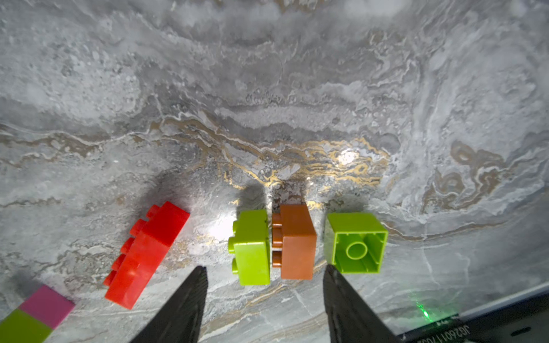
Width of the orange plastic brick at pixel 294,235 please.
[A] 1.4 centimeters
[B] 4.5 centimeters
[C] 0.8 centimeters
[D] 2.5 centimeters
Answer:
[D]
